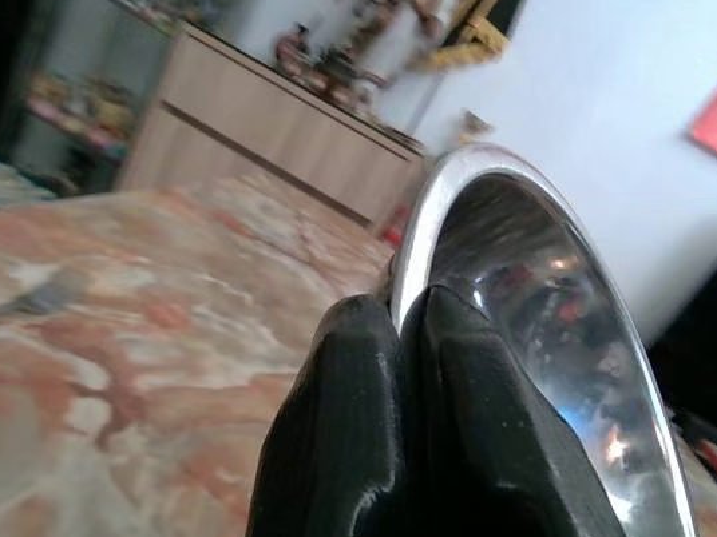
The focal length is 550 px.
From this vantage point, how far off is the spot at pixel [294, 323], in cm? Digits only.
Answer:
52.6
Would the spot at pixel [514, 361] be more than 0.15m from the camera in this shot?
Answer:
No
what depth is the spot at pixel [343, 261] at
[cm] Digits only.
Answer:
79.2
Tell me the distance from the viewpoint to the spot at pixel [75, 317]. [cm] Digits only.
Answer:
35.7
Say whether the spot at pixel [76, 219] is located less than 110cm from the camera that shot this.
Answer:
Yes
